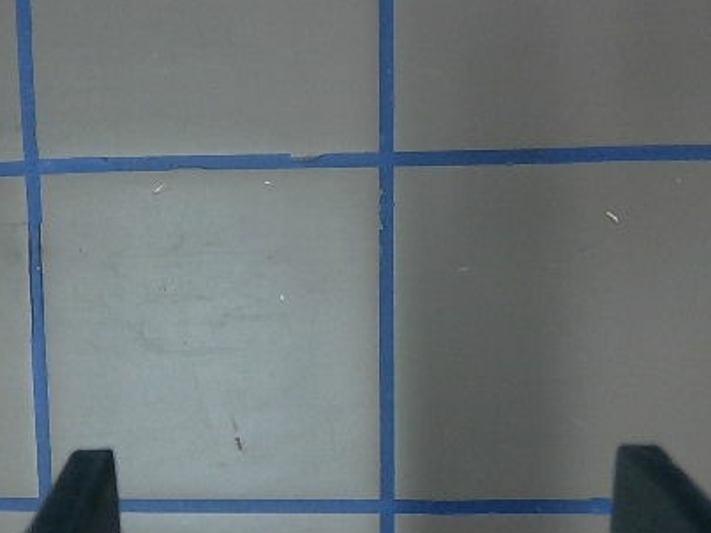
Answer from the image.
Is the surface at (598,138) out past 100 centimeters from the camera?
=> no
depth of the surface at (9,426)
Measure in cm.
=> 57
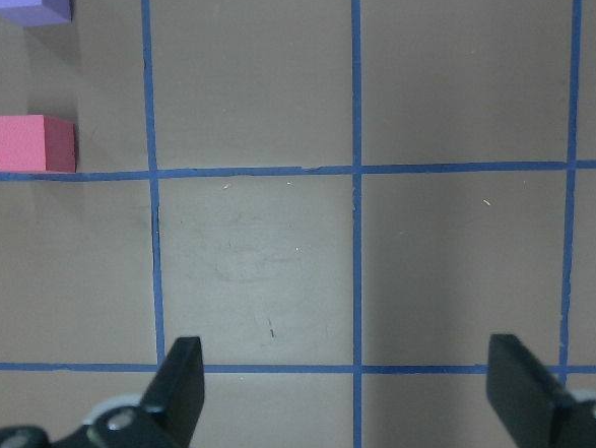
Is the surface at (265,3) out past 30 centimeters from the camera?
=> yes
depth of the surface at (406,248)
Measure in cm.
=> 55
